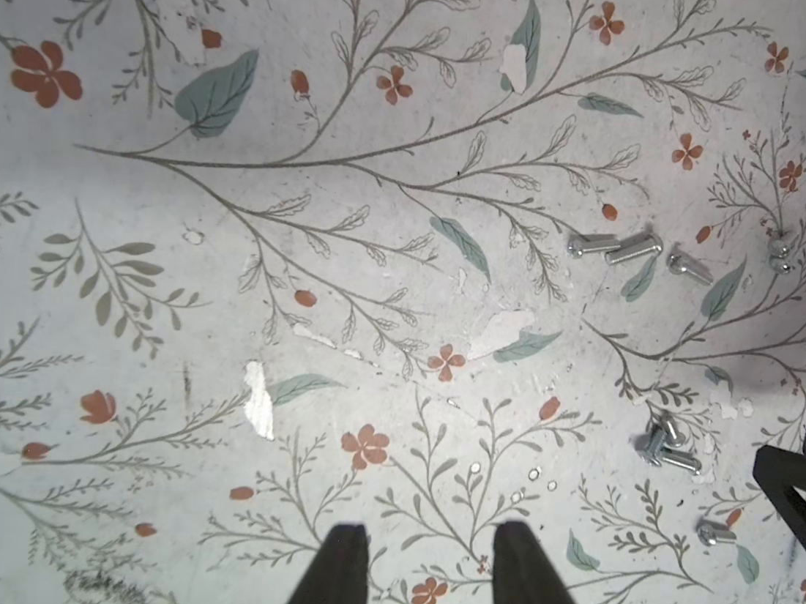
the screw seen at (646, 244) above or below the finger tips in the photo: above
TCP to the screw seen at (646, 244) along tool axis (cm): 12.8
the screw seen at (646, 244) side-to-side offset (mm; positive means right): 87
